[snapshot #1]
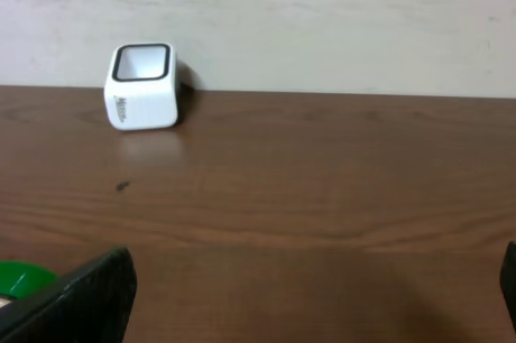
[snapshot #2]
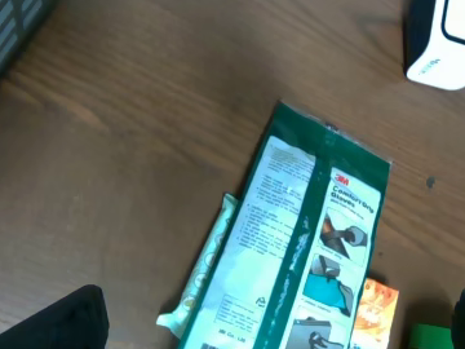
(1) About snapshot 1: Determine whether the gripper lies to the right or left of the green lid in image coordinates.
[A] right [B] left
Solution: [A] right
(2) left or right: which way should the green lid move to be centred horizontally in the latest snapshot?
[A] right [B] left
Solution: [B] left
